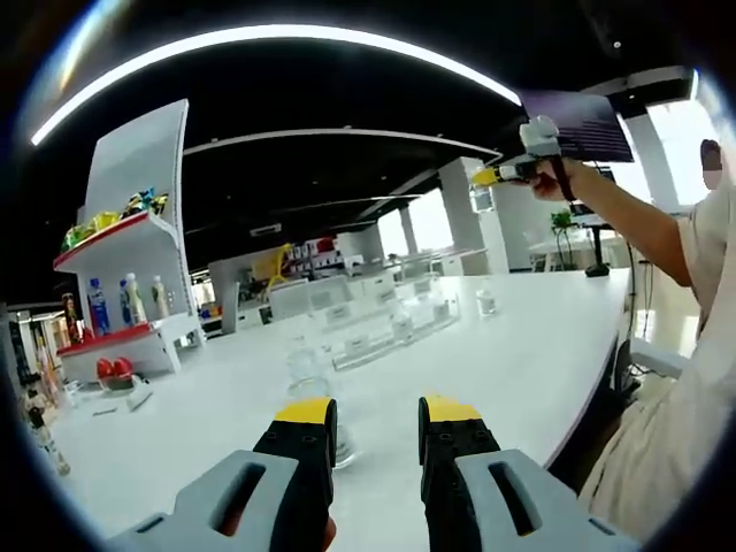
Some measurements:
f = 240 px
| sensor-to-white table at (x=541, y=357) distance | 1 foot |
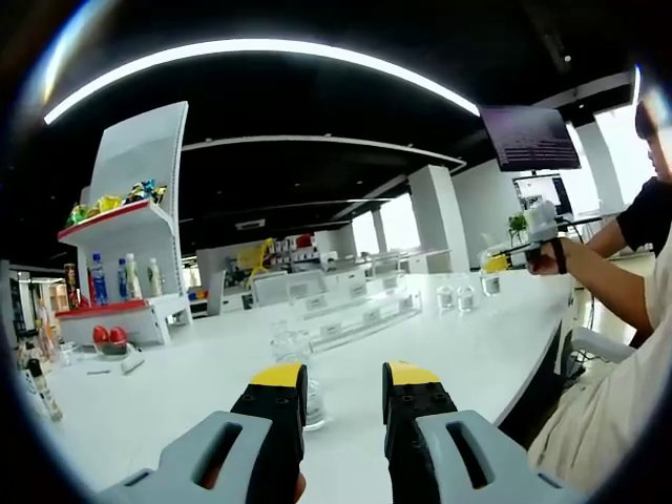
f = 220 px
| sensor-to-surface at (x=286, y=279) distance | 4 feet |
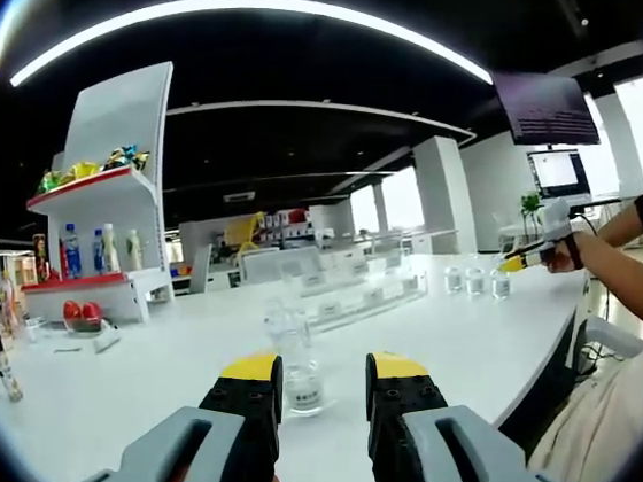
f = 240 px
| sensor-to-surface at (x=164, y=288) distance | 3 feet |
